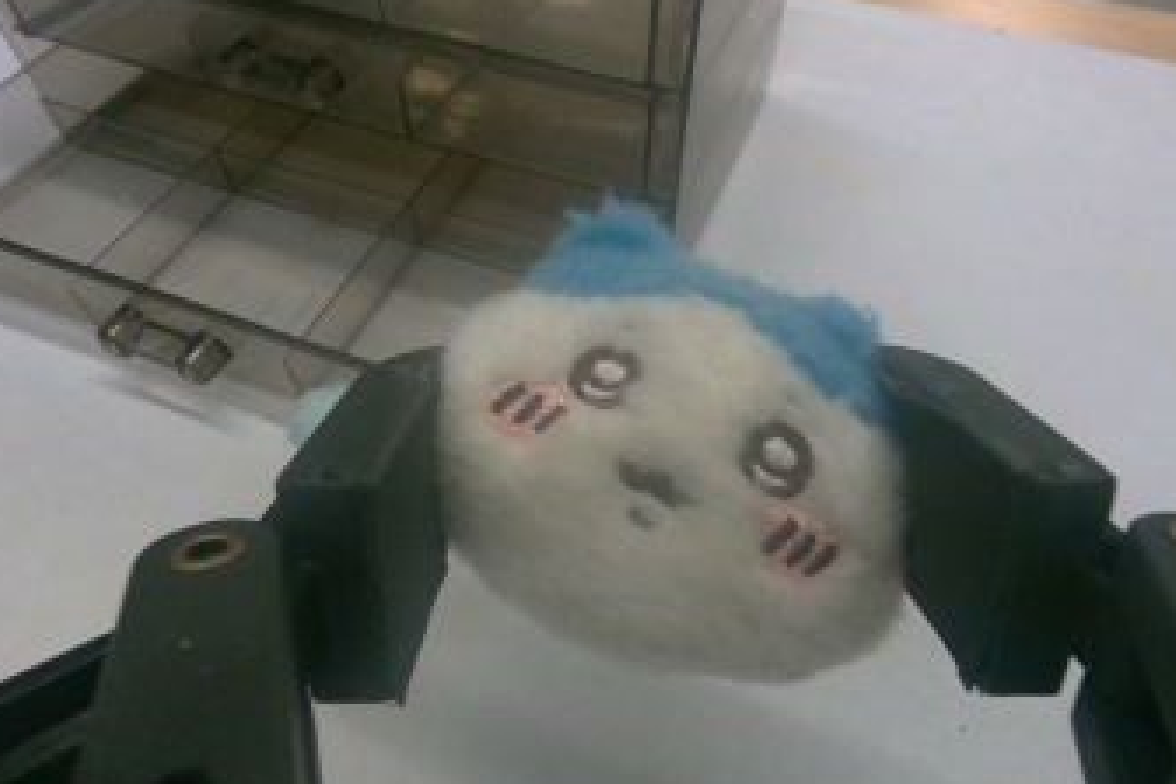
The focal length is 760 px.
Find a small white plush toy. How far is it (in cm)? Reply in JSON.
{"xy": [673, 505], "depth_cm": 7.0}
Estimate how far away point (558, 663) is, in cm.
16.8
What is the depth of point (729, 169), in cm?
26.9
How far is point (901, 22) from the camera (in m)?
0.341
